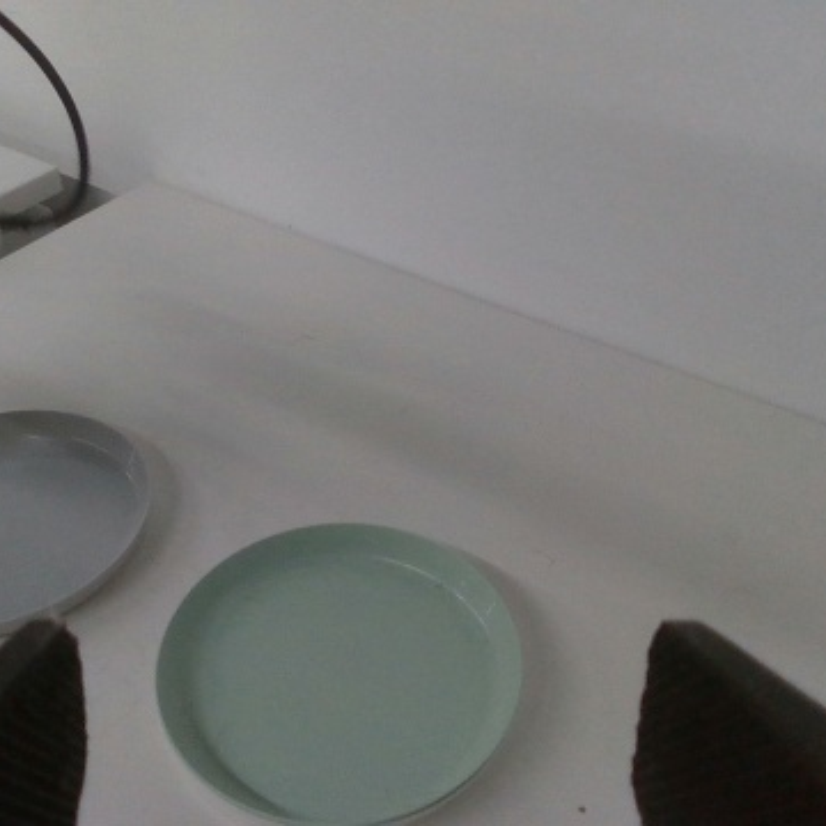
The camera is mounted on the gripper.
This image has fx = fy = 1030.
How far do the arm's fingertips sit from the mint green bowl at pixel 338,668?
Options: 0.73 metres | 0.43 metres | 0.26 metres | 1.23 metres
Answer: 0.43 metres
